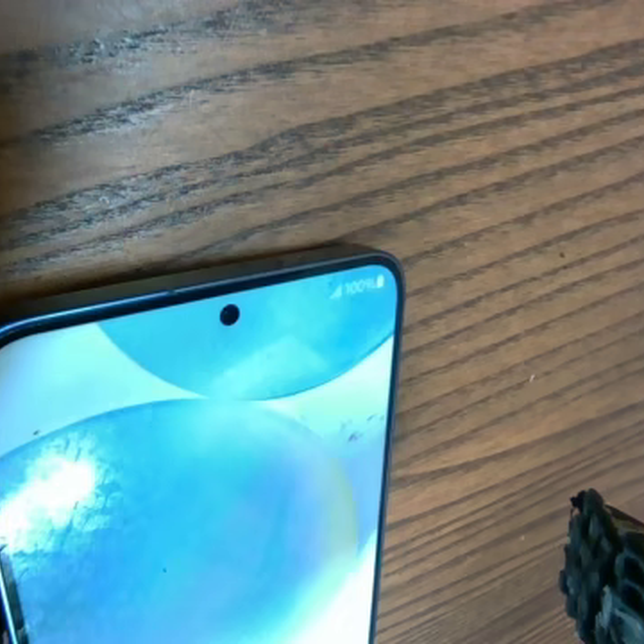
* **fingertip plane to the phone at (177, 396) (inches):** 0.3
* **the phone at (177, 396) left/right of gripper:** left
